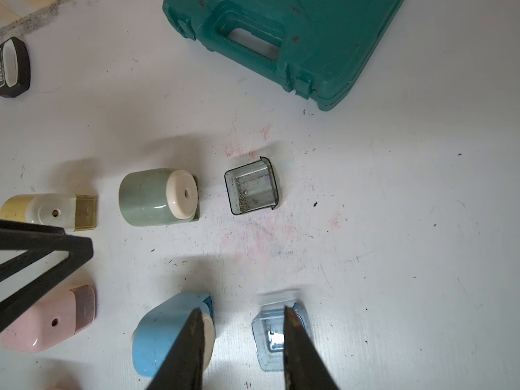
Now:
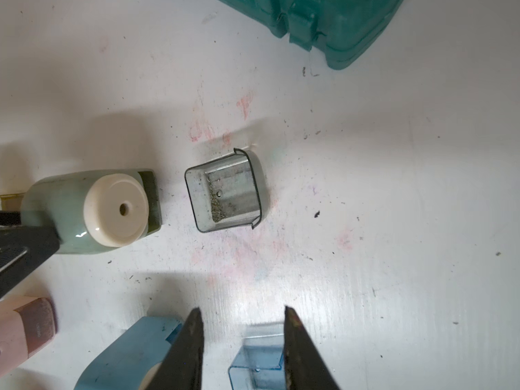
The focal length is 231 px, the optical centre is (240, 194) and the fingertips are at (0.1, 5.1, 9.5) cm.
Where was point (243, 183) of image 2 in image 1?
[263, 184]
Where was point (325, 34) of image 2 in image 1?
[317, 90]
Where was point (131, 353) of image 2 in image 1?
[178, 306]
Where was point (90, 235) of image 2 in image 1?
[168, 206]
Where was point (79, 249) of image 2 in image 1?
[155, 219]
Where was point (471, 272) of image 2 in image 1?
[419, 240]
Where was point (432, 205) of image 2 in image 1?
[390, 194]
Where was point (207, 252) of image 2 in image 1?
[234, 237]
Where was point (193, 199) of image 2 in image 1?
[229, 193]
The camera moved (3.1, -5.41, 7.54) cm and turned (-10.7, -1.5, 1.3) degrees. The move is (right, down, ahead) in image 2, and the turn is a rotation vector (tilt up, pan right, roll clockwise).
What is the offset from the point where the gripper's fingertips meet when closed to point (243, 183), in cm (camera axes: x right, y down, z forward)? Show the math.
Same point in image 1: (263, 184)
Lens distortion: small
With the camera's turn undone = (263, 184) rotated by (10.7, 1.5, -1.3) degrees = (269, 139)
Disparity in y = 139 - 183 = -44 px
Pixels from centre = 139 - 194 = -55 px
Depth = (focal length · move down - pixels from centre · move ahead) / disparity = (231 · (-5.41) - (-55) · 7.54) / (-44) = (-1249.71 - (-414.7)) / (-44) = -835.01 / (-44) = 19.0 cm
Right of the camera = (x - centre x) · depth / focal length = (243 - 240) · 19.0 / 231 = 0.2 cm
Down from the camera = (y - centre y) · depth / focal length = (183 - 194) · 19.0 / 231 = -0.9 cm
From the fingertips = (right, down, depth) - fingertips = (0.2, -0.9, 19.0) - (0.1, 5.1, 9.5) = (0.1, -6.0, 9.5) cm
Would closing now pinch that exact spot? no
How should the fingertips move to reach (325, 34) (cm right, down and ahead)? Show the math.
Same point in image 1: (317, 90)
Lens distortion: small
With the camera's turn undone = (317, 90) rotated by (10.7, 1.5, -1.3) degrees = (330, 29)
Disparity in x = 330 - 325 = 5 px, too small to triangulate
Depth ≈ 13.6 cm
Right of the camera ≈ 5.0 cm
Down from the camera ≈ -8.8 cm
From the fingertips = (right, down, depth) - fingertips = (5.0, -8.8, 13.6) - (0.1, 5.1, 9.5) = (4.9, -13.9, 4.1) cm
Would closing now pinch that exact spot? no
